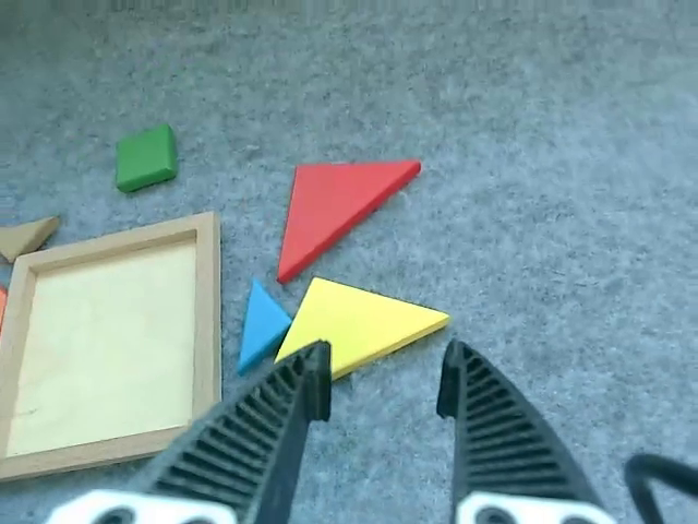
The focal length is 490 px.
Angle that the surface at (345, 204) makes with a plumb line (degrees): 88
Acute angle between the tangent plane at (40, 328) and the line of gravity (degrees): 89
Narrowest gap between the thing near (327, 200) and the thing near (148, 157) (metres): 0.08
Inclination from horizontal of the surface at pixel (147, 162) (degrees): 1
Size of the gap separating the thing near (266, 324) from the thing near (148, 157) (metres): 0.10
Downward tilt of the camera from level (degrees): 60
